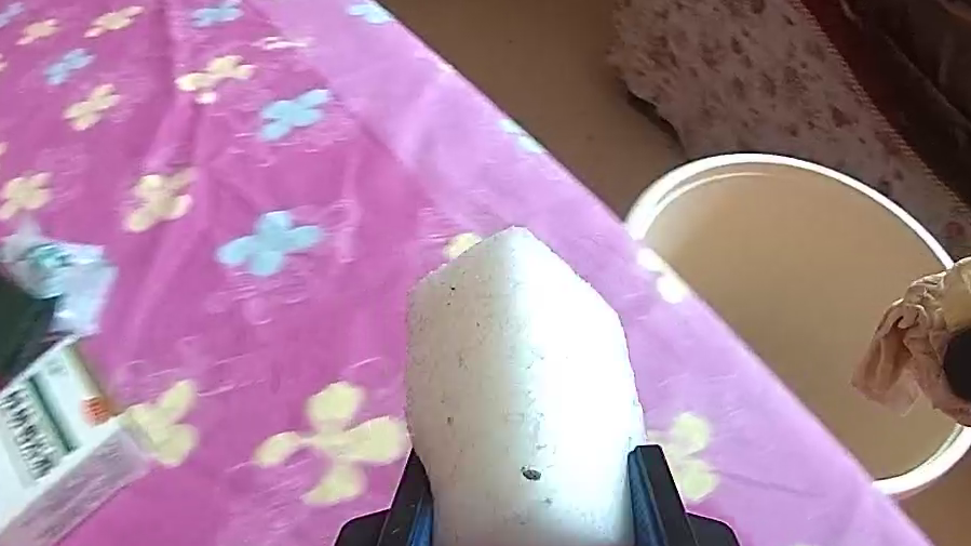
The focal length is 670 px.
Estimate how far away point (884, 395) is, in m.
0.171
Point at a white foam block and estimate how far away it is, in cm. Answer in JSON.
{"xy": [523, 408], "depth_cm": 10.1}
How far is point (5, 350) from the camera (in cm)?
18.0
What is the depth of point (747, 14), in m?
0.743
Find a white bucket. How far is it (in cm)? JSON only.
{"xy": [793, 251], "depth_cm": 51.1}
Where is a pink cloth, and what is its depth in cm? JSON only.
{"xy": [180, 90], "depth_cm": 33.0}
